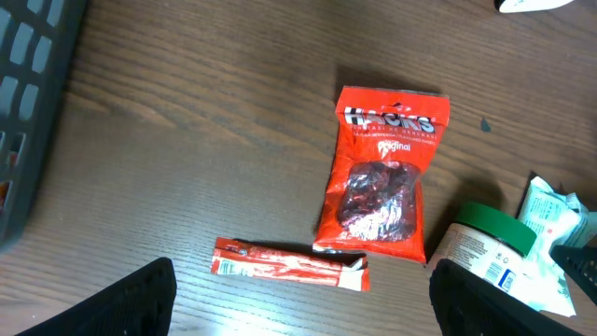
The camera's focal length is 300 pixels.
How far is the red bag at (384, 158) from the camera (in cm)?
28.0
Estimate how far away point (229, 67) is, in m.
0.288
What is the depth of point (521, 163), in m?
0.332
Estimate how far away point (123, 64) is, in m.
0.275
